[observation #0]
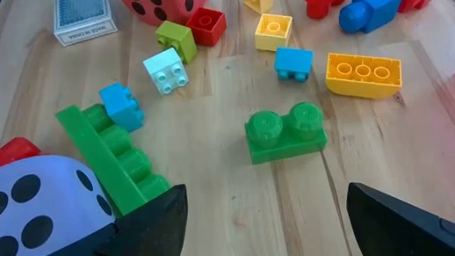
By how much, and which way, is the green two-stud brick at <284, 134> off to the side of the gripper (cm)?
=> right: 1.8 cm
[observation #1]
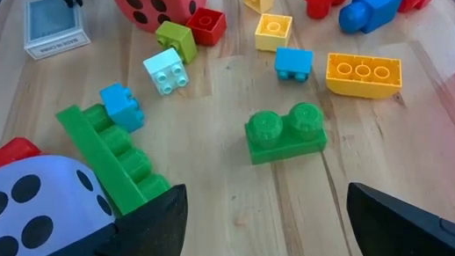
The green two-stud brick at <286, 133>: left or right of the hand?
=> right
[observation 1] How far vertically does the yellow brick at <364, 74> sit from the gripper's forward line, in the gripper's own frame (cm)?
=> up: 3.2 cm
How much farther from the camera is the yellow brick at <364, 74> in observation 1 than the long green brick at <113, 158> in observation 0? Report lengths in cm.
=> 3.3 cm
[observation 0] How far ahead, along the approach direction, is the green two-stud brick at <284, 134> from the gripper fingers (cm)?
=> approximately 12.1 cm
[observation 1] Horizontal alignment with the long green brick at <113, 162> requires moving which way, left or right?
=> left
